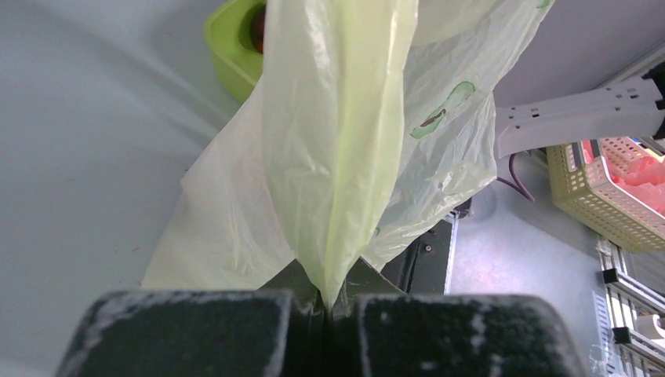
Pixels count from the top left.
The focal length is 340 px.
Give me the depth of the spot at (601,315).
about 63.9 cm

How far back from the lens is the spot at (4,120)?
about 37.0 cm

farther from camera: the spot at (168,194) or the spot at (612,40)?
the spot at (612,40)

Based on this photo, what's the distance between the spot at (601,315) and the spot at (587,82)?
about 47.0 cm

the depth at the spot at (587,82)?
about 70.0 cm

